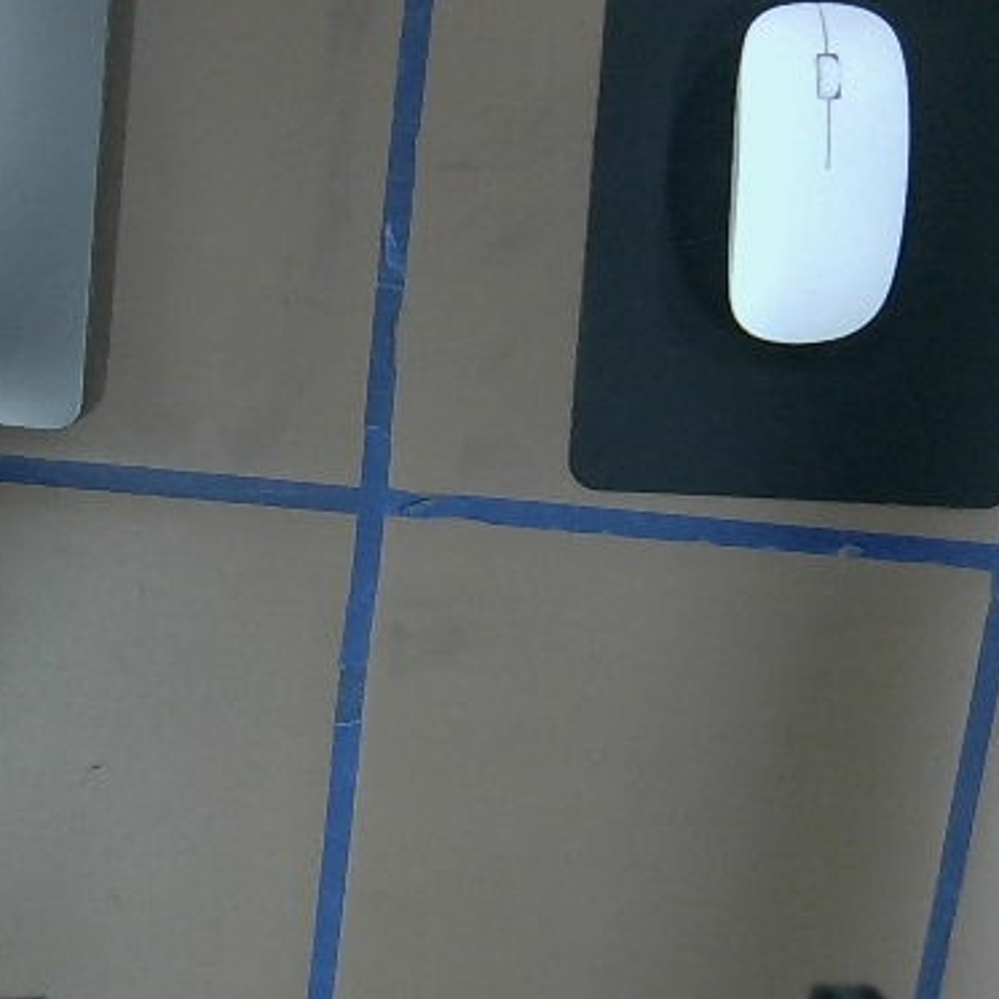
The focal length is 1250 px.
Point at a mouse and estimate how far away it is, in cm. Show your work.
Pixel: (820, 89)
Opposite edges: (811, 342), (829, 3)
Span in pixels = √((829 - 811)² + (342 - 3)²) = 339 px
Actual span ≈ 11.3 cm
Distance from the camera = focal length × actual span / span in pixels = 1250 × 11.3 / 339 = 41.7 cm
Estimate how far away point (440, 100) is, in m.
0.435
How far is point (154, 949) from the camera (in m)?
0.484
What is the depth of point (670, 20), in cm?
43.2
